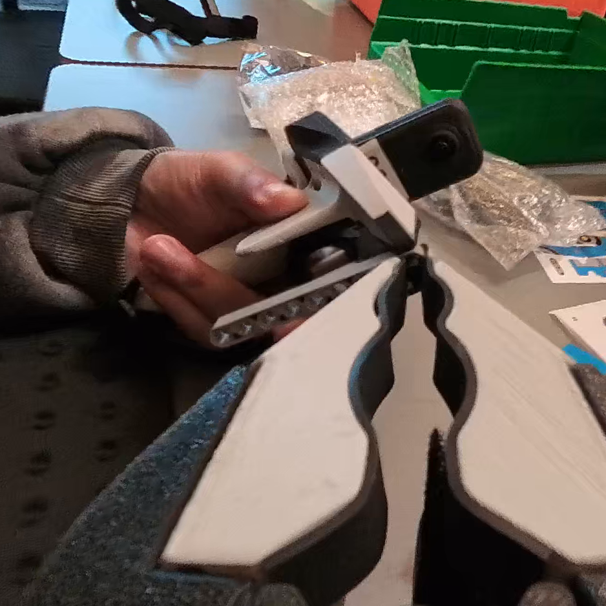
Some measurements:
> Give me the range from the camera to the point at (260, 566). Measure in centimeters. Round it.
6cm
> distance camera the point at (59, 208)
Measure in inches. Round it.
12in
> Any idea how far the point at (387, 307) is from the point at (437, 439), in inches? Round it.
7in
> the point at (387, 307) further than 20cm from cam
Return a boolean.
false
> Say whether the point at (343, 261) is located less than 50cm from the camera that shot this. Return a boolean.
true
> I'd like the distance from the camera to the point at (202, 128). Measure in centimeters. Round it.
51cm
